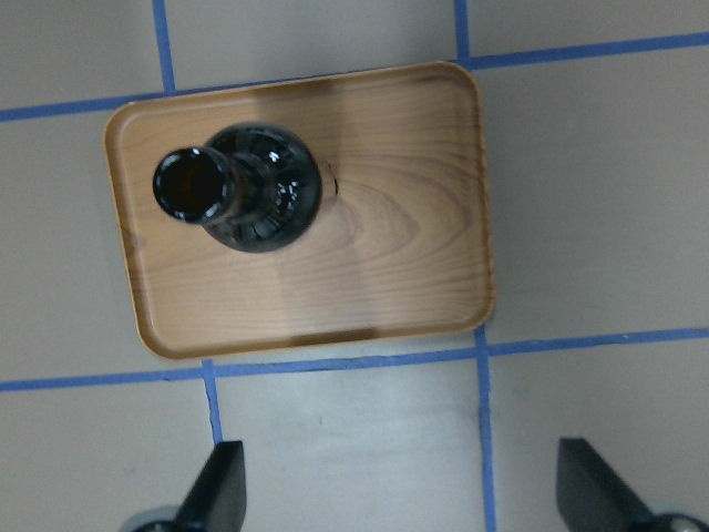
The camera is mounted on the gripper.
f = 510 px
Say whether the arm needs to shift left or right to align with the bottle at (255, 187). Horizontally, the bottle at (255, 187) is offset from the gripper to the left.
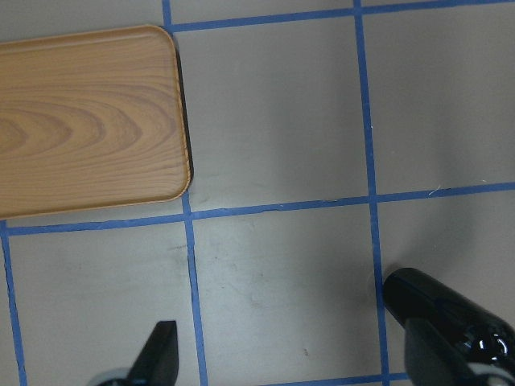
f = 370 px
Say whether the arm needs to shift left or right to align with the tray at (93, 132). Horizontally, the tray at (93, 132) is offset from the gripper to the left.
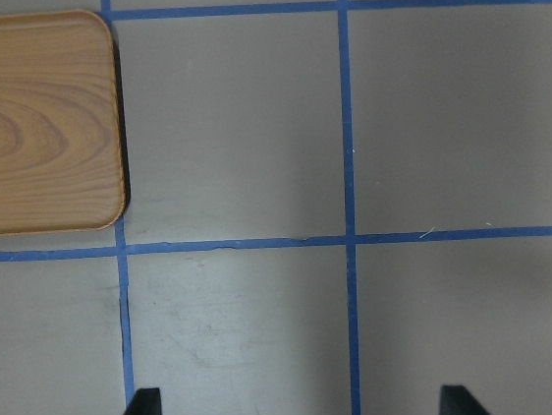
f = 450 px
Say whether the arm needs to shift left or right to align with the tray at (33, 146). Horizontally, the tray at (33, 146) is offset from the gripper to the left.
